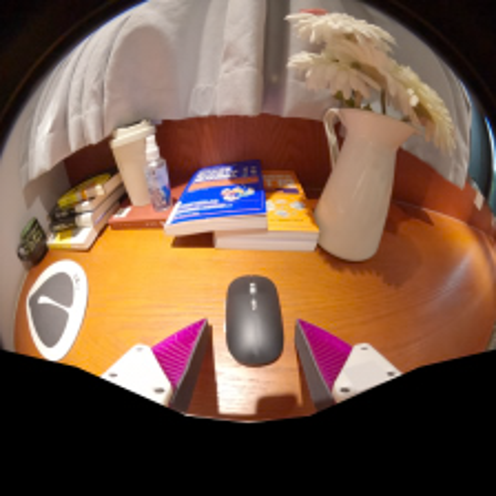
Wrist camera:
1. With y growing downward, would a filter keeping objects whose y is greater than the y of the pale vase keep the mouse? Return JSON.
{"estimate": "yes"}
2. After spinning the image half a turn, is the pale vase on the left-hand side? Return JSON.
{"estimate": "yes"}
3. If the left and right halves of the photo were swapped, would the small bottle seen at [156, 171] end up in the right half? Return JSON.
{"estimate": "yes"}
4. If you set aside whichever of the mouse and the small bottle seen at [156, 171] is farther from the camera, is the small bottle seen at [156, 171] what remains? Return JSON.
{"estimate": "no"}
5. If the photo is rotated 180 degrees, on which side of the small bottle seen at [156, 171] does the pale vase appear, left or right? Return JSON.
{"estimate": "left"}
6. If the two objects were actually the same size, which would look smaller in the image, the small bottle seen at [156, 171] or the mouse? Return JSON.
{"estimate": "the small bottle"}
